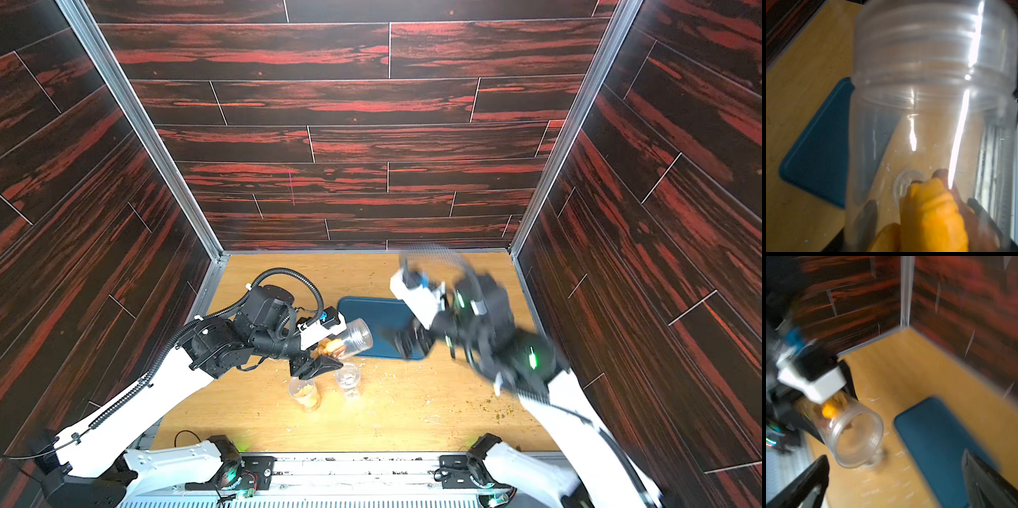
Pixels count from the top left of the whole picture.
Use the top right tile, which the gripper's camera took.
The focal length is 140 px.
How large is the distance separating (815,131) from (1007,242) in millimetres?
530

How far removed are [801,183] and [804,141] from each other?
10.0 cm

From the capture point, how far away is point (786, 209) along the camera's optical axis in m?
0.37

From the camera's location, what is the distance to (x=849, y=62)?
1.698 feet

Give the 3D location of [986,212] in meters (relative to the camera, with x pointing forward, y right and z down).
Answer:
(0.273, 0.206, 0.177)

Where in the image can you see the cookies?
(932, 216)

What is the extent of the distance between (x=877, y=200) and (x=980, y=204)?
0.629 feet

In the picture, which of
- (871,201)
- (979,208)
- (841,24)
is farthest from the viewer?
(841,24)

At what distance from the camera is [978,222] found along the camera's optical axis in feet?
0.22

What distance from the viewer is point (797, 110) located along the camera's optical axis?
0.47 m

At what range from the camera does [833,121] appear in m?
0.43

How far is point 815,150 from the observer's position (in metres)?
0.41

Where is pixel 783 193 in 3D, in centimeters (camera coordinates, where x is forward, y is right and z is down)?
(38.0, -24.4, 14.7)

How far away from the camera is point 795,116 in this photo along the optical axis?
45.9cm

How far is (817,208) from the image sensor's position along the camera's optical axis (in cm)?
35.6

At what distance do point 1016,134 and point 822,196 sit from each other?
52.1cm

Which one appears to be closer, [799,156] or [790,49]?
[799,156]

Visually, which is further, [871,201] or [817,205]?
[817,205]

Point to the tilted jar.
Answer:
(930, 87)
